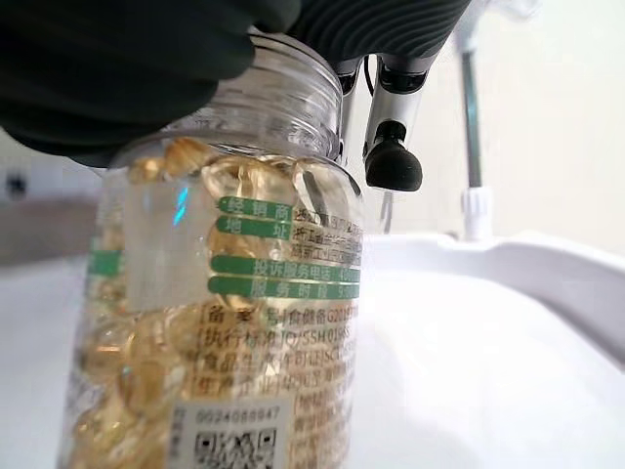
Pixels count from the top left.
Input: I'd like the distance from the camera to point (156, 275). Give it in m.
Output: around 0.065 meters
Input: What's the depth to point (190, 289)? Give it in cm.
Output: around 6.4 centimeters
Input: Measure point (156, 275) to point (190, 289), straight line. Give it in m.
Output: around 0.008 meters
